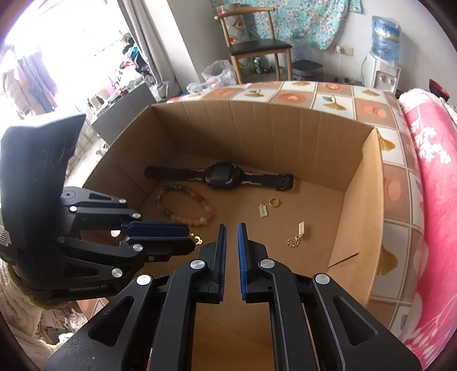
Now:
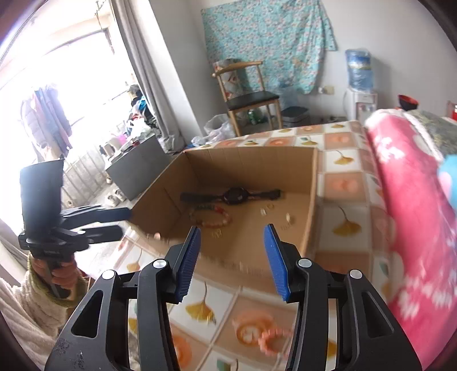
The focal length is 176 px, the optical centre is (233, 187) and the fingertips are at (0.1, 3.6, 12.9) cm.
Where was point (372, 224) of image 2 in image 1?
[409, 257]
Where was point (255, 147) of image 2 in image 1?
[256, 102]
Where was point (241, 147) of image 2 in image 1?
[235, 102]
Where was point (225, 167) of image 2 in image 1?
[210, 131]
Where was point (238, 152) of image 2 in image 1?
[230, 110]
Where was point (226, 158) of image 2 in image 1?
[210, 118]
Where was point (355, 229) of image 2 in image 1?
[390, 265]
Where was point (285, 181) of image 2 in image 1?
[301, 162]
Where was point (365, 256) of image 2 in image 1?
[391, 306]
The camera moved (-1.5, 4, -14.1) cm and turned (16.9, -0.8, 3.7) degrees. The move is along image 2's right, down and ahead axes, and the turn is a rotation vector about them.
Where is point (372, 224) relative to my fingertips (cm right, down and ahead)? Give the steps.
Same point in image 1: (409, 257)
Lens distortion: too large to triangulate
Depth by eye ~ 22.6 cm
Right of the camera ~ 23.7 cm
Down from the camera ~ 6.2 cm
From the fingertips = (right, down, depth) - fingertips = (23.7, 6.2, 22.6) - (0.1, 3.6, 12.9) = (23.6, 2.6, 9.7) cm
Would the fingertips close on that exact spot? no
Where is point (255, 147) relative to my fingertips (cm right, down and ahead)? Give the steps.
Same point in image 1: (256, 102)
Lens distortion: too large to triangulate
Depth by eye ~ 31.8 cm
Right of the camera ~ 4.1 cm
Down from the camera ~ -7.5 cm
From the fingertips = (right, down, depth) - fingertips = (4.1, -7.5, 31.8) - (0.1, 3.6, 12.9) = (4.0, -11.1, 18.9) cm
Would the fingertips close on that exact spot? no
